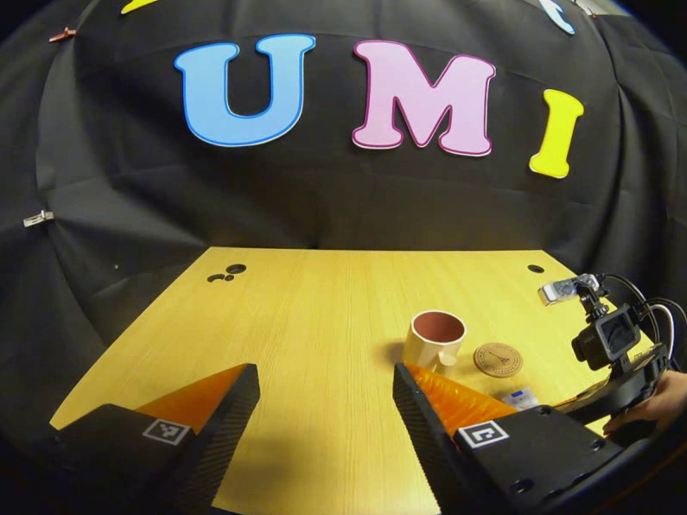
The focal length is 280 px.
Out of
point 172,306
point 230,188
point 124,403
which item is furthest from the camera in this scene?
point 230,188

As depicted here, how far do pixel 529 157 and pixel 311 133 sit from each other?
58.7 cm

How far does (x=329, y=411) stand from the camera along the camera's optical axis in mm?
308

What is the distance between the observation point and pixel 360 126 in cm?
57.1

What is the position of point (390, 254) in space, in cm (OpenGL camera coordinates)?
(12.9, 0.9, -75.7)

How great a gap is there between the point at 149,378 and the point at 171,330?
12.9 centimetres

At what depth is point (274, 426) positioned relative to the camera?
27.7 centimetres

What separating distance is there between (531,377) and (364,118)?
67.4 centimetres

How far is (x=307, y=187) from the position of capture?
65.9cm

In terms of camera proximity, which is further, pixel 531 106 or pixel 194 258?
pixel 194 258

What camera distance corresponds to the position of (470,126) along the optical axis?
0.55 metres

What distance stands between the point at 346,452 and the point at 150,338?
1.279ft

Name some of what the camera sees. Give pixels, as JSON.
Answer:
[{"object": "cup", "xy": [436, 340]}]

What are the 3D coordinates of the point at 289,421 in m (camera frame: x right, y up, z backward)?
(-0.064, -0.235, -0.289)

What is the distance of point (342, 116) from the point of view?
1.827 feet

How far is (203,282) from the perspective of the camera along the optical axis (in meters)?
0.58

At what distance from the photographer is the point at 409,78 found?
1.631 ft

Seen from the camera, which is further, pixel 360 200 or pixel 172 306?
pixel 360 200
